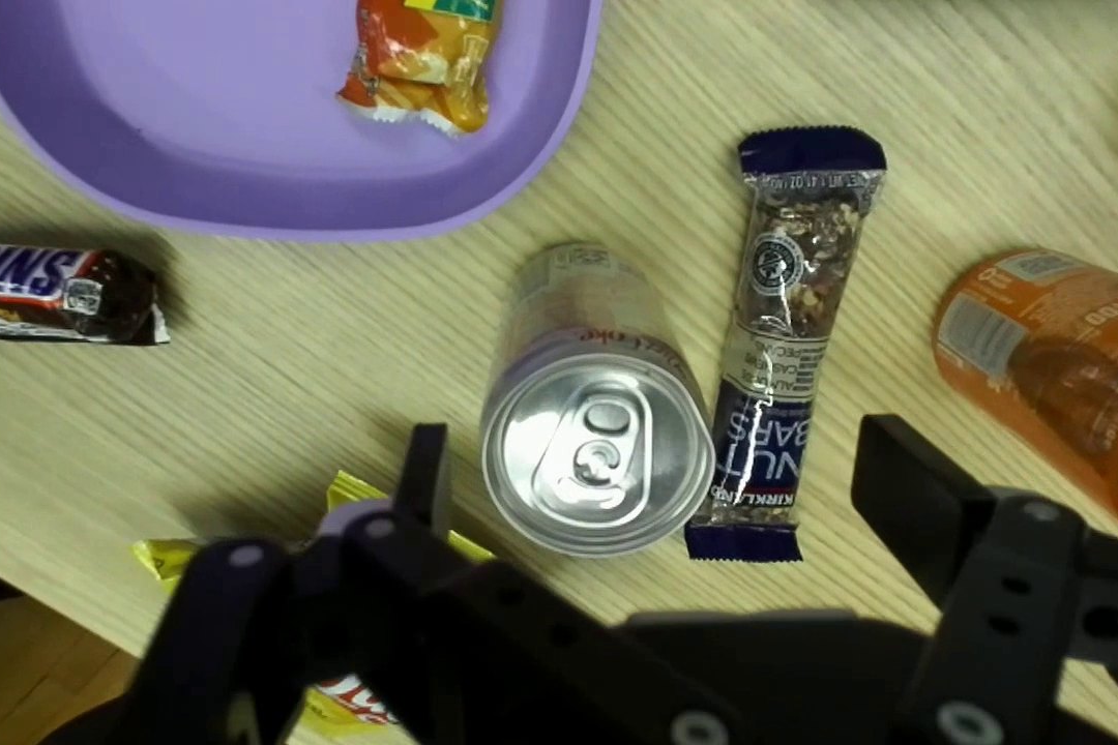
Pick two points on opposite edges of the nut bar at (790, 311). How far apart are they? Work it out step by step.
Real span ≈ 15.8 cm
Opposite edges: (755, 562), (816, 127)
Span in pixels = √((816 − 755)² + (562 − 127)²) = 439 px
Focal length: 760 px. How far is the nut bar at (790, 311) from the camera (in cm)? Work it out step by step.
Distance from the camera = focal length × real span / span in pixels = 760 × 15.8 / 439 = 27.4 cm
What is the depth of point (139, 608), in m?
0.329
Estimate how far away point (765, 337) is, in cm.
25.2
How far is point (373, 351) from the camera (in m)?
0.281
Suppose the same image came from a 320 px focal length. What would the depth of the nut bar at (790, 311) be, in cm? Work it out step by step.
Distance from the camera = focal length × real span / span in pixels = 320 × 15.8 / 439 = 11.5 cm
